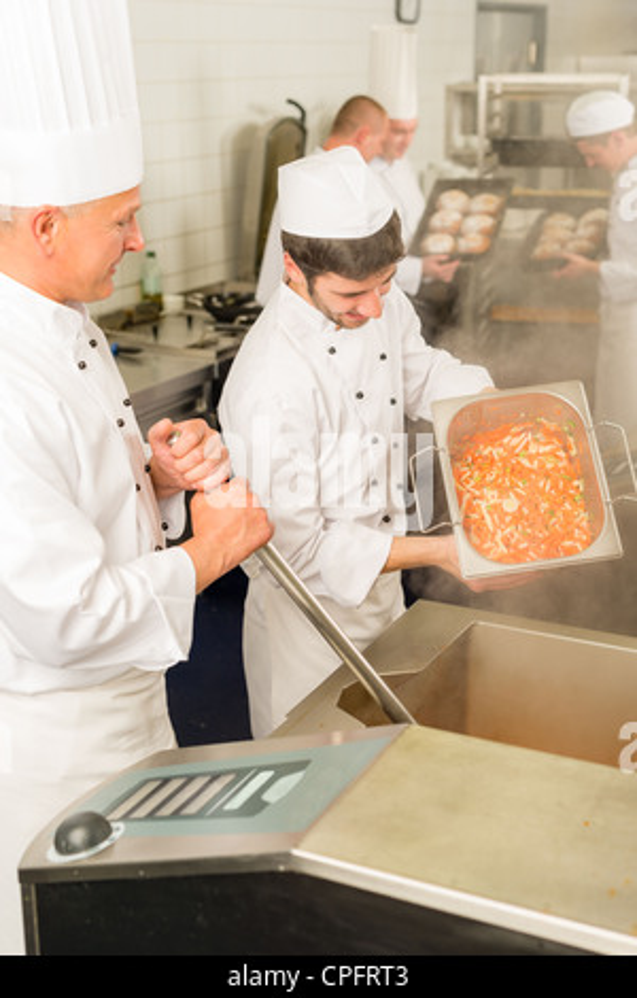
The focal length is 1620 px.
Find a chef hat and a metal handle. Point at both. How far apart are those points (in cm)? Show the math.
Chef hat: pixel (332, 196), depth ≈ 266.6 cm
Metal handle: pixel (334, 635), depth ≈ 222.6 cm
Difference across the image ≈ 68.5 cm
Depth difference = 266.6 - 222.6 = 44.0 cm
Total distance = √(difference across the image² + depth difference²) = √(68.5² + 44.0²) = 81.4 cm
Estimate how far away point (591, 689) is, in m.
2.50
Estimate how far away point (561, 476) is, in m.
2.59
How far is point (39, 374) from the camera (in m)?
2.26
